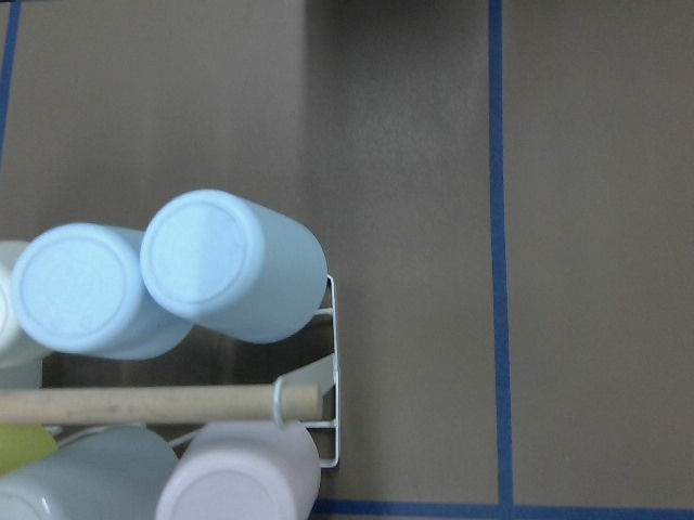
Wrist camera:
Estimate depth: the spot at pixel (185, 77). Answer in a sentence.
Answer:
The depth at the spot at pixel (185, 77) is 40.3 cm.
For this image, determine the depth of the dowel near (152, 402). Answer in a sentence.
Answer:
The estimated depth of the dowel near (152, 402) from the camera is 19.2 cm.
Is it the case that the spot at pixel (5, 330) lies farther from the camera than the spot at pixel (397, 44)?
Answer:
No
